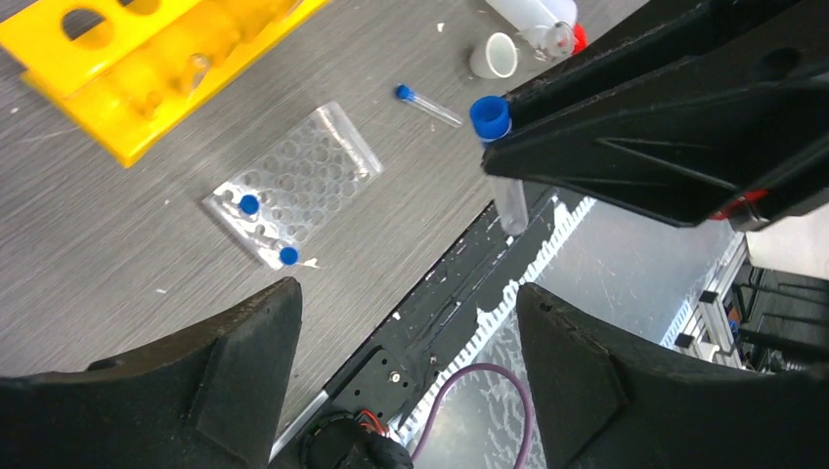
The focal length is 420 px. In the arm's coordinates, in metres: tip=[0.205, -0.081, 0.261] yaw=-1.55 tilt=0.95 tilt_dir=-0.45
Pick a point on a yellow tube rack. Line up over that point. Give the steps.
Yellow tube rack: pixel (130, 75)
Spot straight below the gripper: (281, 250)
Gap right in the picture: about -0.086 m
Gap up in the picture: about 0.122 m
Picture right, in the arm's axes = (cos(yaw), sin(yaw)) = (cos(-1.55), sin(-1.55)) = (0.021, -1.000)
Picture up, in the arm's axes = (-sin(yaw), cos(yaw)) = (1.000, 0.021)
Move = gap right * picture right + gap up * picture up = -0.086 * (0.021, -1.000) + 0.122 * (1.000, 0.021) = (0.120, 0.089) m
New position = tip + move = (0.205, -0.081) + (0.120, 0.089) = (0.325, 0.008) m
Length of the move = sqrt(0.120^2 + 0.089^2) = 0.149 m
Already lined up (within 0.02 m)? 0.149 >= 0.02, so no
